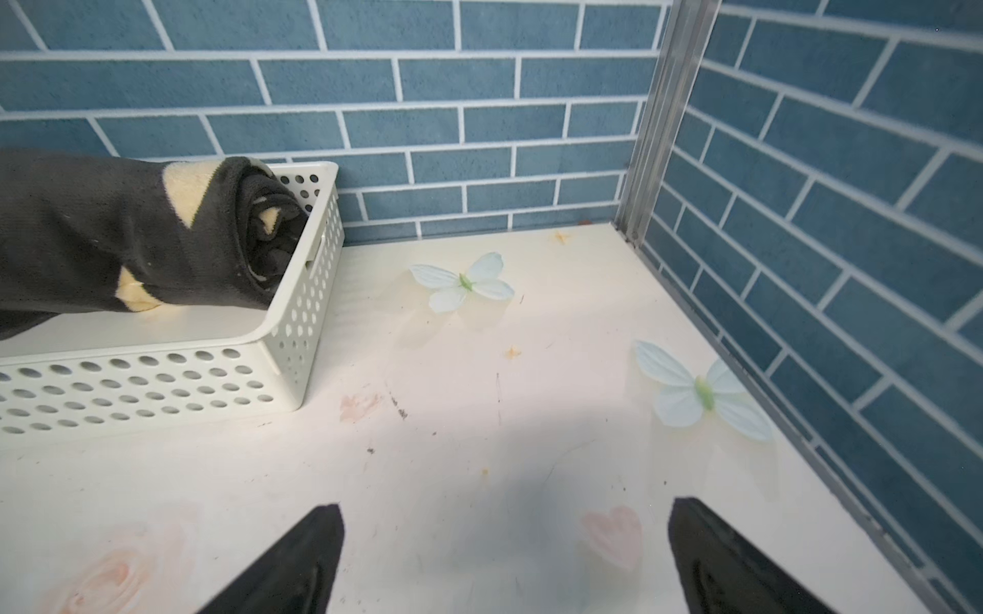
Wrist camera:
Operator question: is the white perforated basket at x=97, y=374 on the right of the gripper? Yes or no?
no
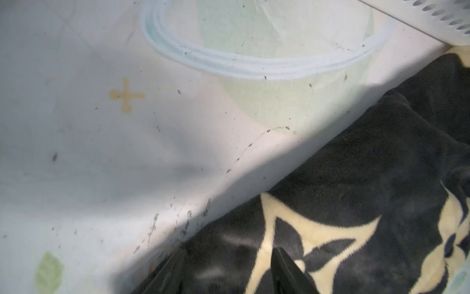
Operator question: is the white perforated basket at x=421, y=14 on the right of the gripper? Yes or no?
yes
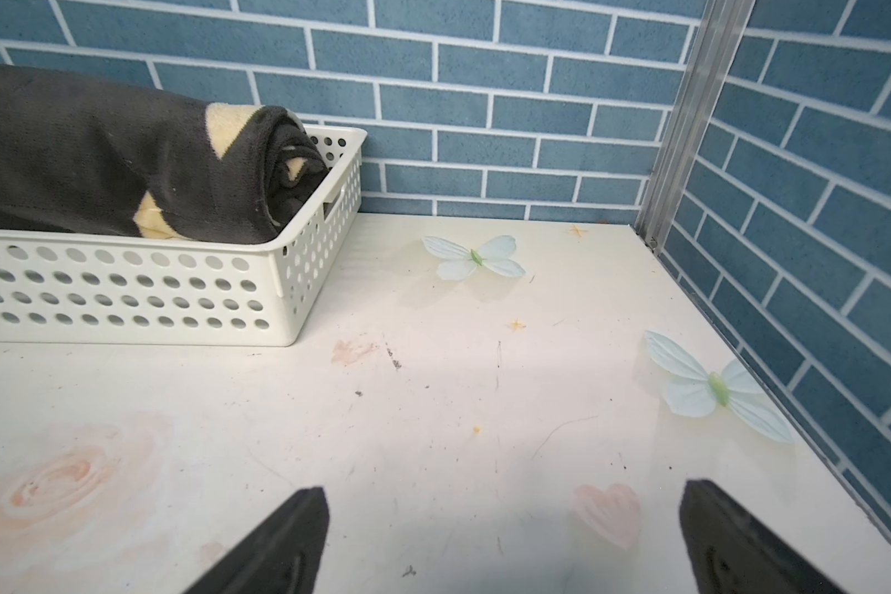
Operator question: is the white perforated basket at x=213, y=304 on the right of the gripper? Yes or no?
no
